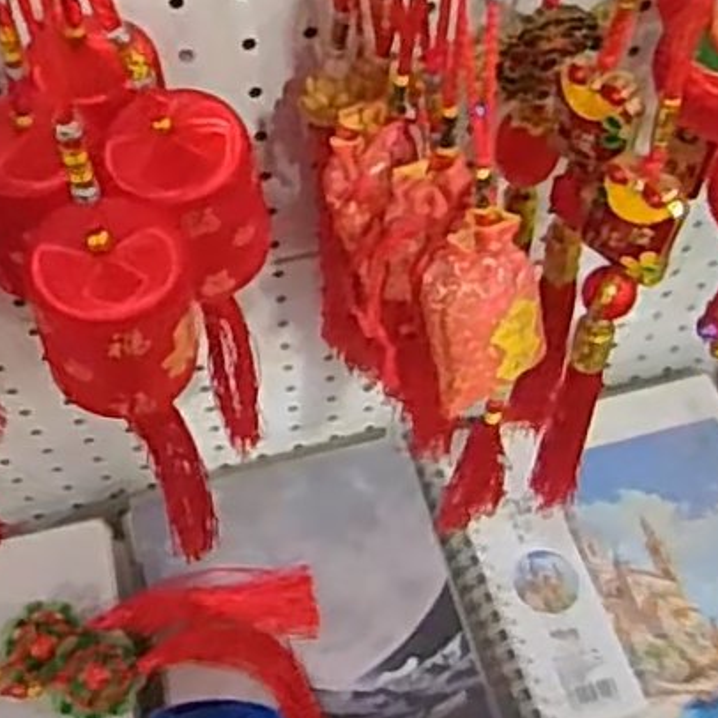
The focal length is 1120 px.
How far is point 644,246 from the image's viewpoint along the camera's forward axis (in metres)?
0.406

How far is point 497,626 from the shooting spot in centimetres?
67.0

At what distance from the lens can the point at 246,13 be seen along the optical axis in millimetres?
444

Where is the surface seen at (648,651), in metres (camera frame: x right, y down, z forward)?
(0.177, 0.179, 0.670)

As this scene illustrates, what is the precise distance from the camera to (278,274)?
580 mm

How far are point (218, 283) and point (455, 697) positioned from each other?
342 millimetres

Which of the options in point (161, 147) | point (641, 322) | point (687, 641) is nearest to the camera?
point (161, 147)

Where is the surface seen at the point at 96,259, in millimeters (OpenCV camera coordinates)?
(-77, -29, 336)

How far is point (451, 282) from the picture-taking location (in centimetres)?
35.8

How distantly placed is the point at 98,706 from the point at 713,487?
0.415 metres

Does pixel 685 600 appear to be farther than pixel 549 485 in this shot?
Yes

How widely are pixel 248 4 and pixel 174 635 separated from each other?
1.221 feet

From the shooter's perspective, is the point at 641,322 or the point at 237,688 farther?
the point at 641,322

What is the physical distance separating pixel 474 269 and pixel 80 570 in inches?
16.06

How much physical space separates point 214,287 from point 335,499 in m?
0.330

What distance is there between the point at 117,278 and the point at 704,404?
0.519 meters

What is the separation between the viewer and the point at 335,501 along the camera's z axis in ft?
2.300

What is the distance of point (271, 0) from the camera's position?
0.442m

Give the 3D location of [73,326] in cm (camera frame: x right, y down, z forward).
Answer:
(-8.4, -0.9, 33.6)

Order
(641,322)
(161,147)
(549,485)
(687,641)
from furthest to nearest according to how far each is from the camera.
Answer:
(641,322) > (687,641) > (549,485) > (161,147)

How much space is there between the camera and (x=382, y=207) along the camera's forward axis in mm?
392

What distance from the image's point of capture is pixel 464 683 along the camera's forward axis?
63.6 centimetres

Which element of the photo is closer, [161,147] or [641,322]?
[161,147]
